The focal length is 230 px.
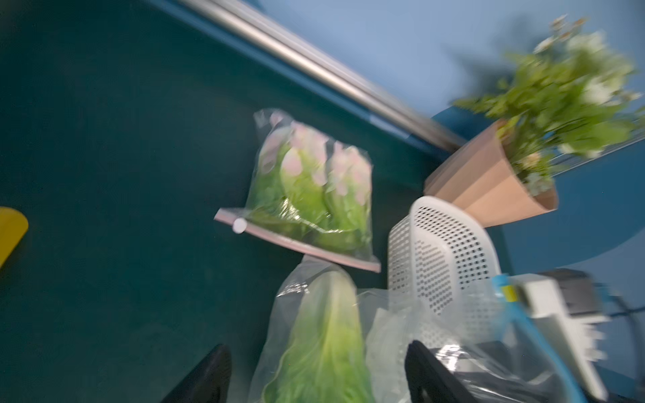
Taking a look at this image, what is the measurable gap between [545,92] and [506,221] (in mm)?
215

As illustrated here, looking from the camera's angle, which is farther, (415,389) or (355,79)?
(355,79)

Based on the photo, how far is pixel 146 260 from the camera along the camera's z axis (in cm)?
26.8

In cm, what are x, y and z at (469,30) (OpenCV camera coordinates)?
(25.8, -30.1, 38.4)

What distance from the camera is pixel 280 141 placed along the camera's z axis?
30.5 centimetres

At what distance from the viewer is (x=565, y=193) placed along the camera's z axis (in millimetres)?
589

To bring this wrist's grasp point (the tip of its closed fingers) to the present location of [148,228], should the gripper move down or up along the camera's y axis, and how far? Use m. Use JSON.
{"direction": "up", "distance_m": 0.040}

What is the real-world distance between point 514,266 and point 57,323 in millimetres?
931

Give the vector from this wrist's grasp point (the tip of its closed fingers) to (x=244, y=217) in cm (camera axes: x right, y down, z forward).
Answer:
(-9.2, -5.2, 18.7)

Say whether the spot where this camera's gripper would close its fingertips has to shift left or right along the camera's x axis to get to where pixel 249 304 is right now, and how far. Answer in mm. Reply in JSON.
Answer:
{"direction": "left", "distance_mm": 92}

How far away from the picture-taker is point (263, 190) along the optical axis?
282 mm

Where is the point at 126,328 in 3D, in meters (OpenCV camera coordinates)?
(-0.205, 0.108, 0.240)

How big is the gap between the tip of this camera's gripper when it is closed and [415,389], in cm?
4.4

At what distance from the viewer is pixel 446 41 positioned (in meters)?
0.40

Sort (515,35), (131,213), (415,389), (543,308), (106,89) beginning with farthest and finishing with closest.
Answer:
(515,35), (106,89), (131,213), (543,308), (415,389)

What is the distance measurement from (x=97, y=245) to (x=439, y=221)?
539mm

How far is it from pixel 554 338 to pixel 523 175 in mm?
377

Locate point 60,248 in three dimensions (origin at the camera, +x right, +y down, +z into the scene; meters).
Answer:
(-0.274, 0.028, 0.239)

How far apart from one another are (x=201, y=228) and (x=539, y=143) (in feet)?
1.89

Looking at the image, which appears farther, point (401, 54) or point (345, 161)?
point (401, 54)

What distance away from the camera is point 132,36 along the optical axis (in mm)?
353

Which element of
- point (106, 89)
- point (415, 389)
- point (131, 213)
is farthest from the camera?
point (106, 89)

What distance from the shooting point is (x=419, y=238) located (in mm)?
484

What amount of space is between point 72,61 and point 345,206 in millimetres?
412

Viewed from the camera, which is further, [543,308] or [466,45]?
[466,45]

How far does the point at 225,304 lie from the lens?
0.29 metres

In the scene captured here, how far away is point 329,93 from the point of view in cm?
50.1
